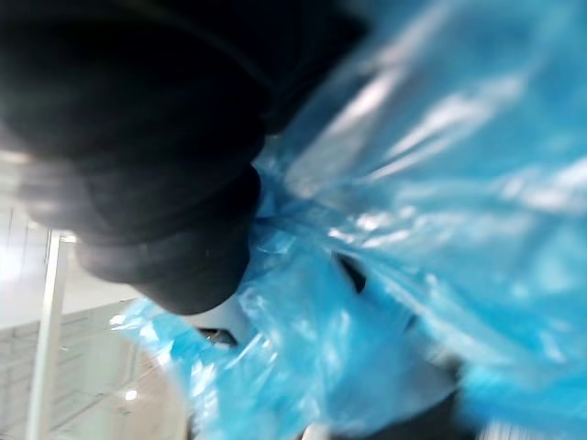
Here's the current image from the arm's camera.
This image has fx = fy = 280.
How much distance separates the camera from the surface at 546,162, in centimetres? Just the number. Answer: 7.8
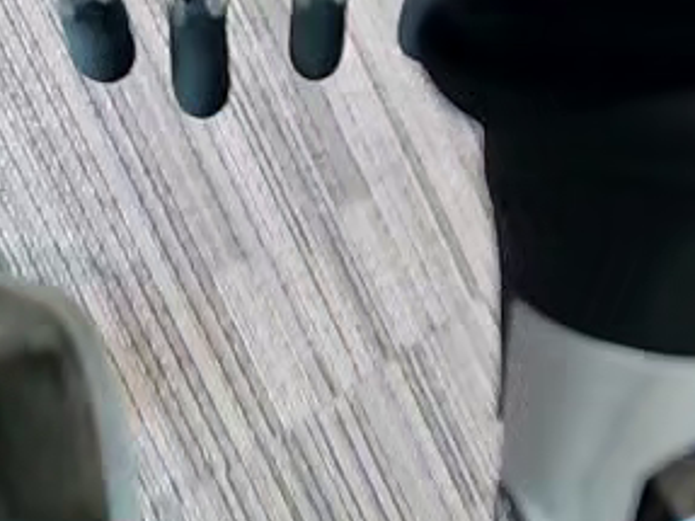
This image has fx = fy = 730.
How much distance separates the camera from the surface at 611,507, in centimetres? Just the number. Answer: 7.0
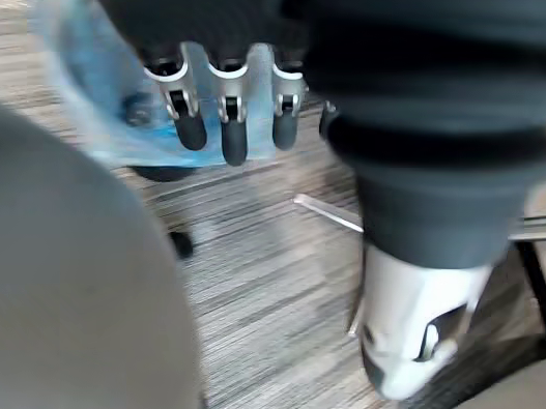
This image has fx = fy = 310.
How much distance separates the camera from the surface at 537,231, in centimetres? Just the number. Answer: 41.3
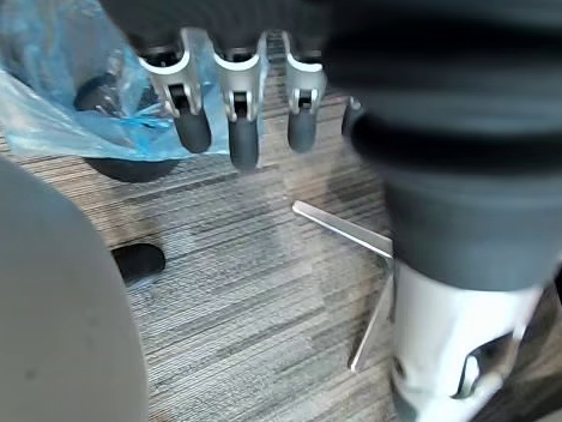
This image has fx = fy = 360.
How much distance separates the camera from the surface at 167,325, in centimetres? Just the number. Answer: 55.1
